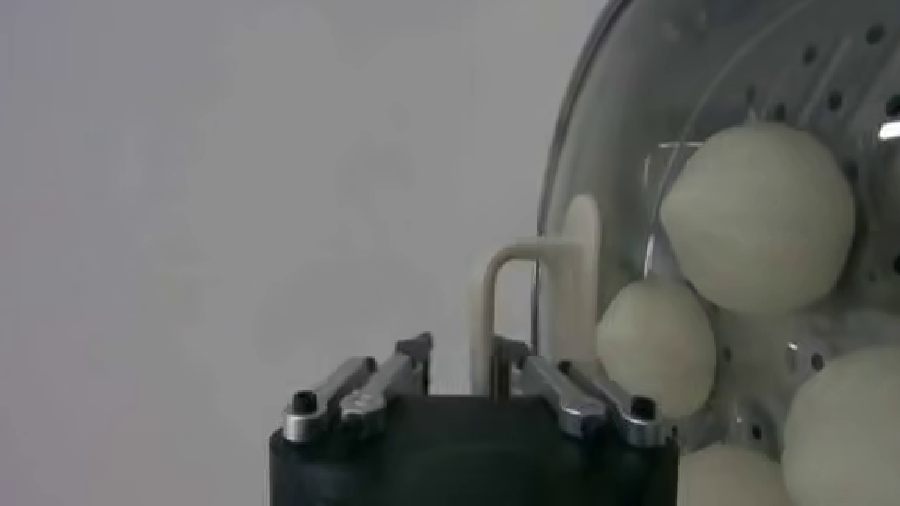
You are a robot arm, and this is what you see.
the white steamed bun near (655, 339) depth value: 0.264 m
